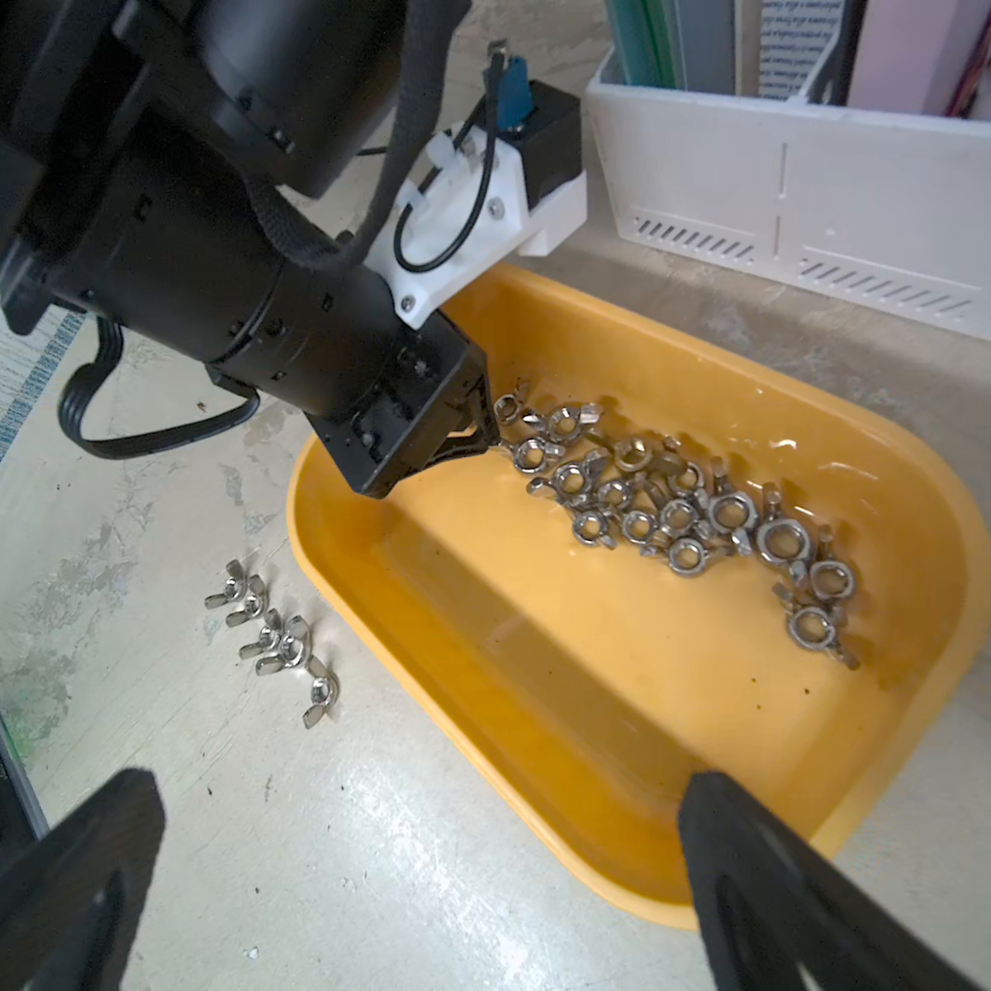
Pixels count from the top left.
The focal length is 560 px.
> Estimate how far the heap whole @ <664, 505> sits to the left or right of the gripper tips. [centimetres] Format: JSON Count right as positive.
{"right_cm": 10.9}
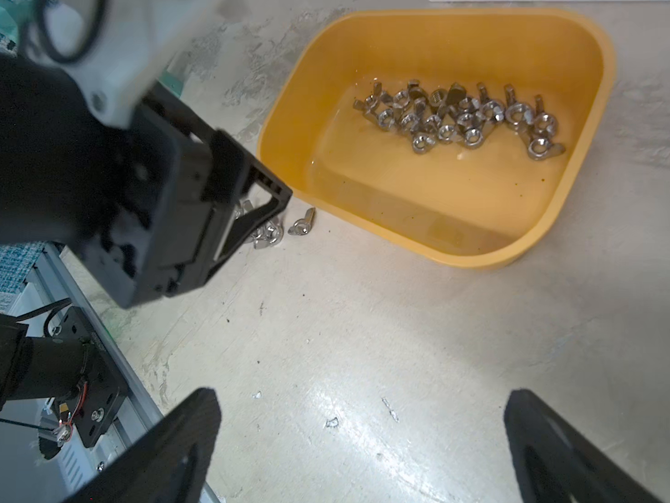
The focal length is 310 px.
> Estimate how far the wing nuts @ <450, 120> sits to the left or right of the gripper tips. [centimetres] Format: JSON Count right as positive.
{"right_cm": 7.8}
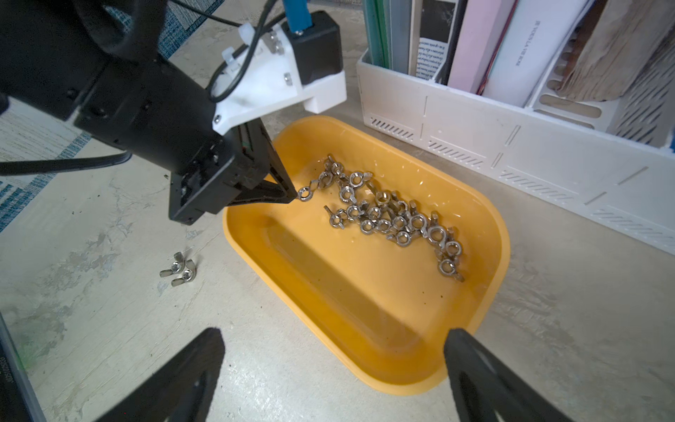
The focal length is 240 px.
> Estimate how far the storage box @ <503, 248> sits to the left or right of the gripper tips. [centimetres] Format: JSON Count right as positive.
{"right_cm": 12.5}
